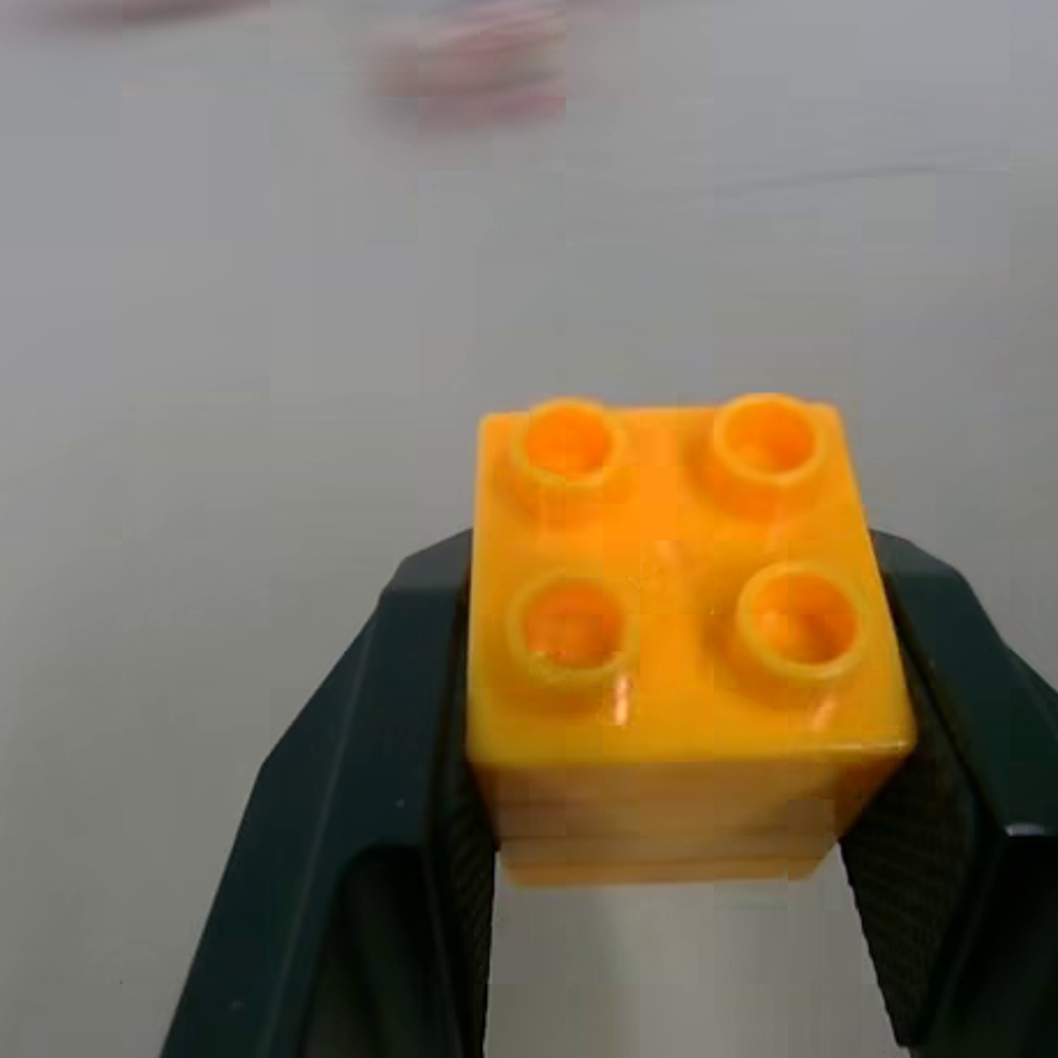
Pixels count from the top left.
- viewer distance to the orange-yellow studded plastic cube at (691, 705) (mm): 66
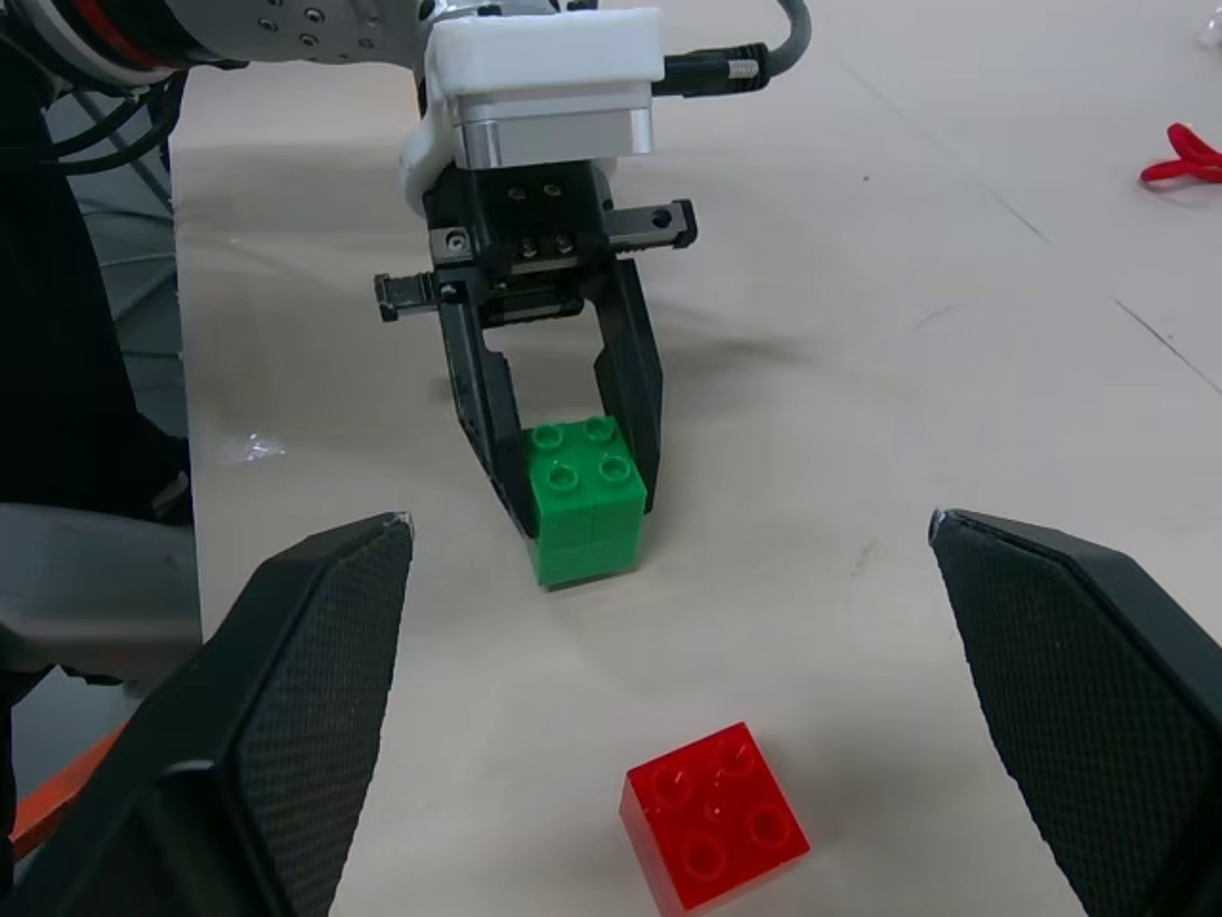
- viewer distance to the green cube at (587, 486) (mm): 199
